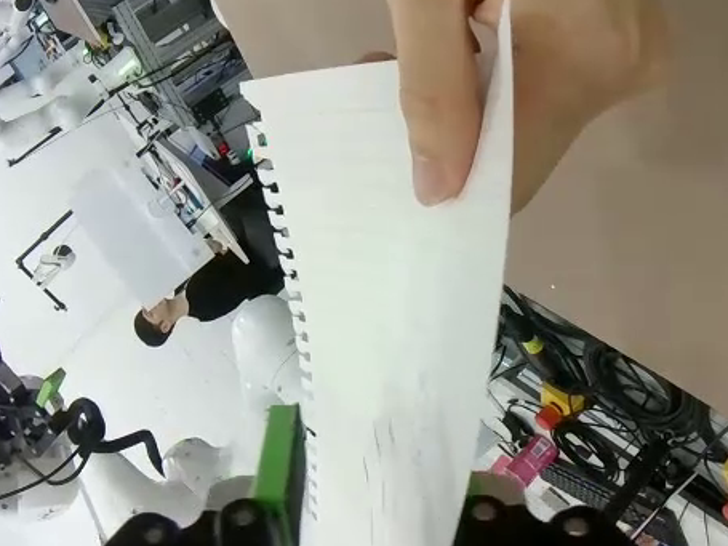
> I'd like the distance from the camera to the surface at (114, 7). Round it.
1.9 m
> I'd like the distance from the camera to the surface at (20, 293). Round it.
3.0 m
> I'd like the distance from the camera to the surface at (263, 69). Round it.
0.7 m
> I'd like the distance from the camera to the surface at (48, 535). Round it.
2.9 m
